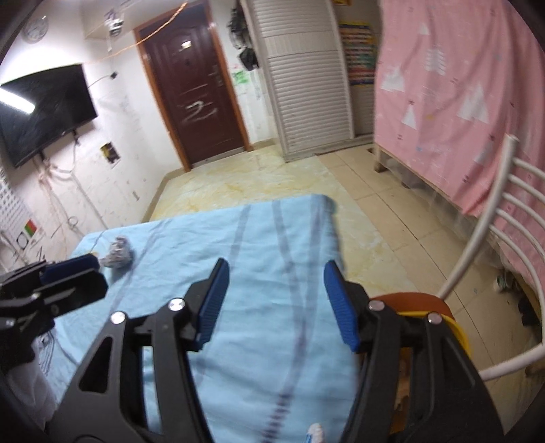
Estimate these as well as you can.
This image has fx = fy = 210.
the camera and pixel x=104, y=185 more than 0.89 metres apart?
Yes
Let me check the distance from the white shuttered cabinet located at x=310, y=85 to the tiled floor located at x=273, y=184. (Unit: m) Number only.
0.970
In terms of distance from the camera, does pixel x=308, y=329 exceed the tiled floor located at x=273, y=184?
No
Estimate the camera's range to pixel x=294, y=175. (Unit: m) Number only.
1.824
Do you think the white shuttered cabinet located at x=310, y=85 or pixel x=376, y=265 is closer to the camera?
pixel x=376, y=265
